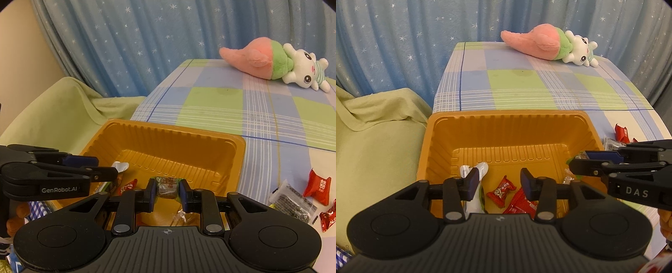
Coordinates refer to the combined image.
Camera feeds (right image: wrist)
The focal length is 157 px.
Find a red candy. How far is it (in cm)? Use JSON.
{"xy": [502, 190], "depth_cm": 21.1}
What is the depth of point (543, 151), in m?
0.28
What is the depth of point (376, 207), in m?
0.05
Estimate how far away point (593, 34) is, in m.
0.60
